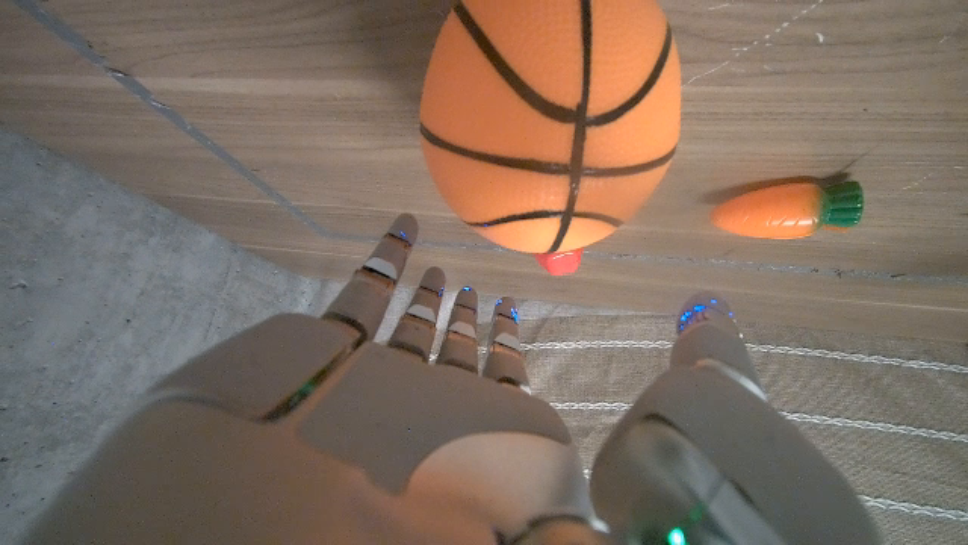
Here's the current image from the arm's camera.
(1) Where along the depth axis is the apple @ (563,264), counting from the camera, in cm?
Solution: 33.7 cm.
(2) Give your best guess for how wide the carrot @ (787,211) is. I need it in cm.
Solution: 3.9 cm.
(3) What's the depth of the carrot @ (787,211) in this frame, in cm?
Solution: 26.8 cm.
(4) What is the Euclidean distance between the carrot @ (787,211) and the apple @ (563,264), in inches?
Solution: 7.1 in.
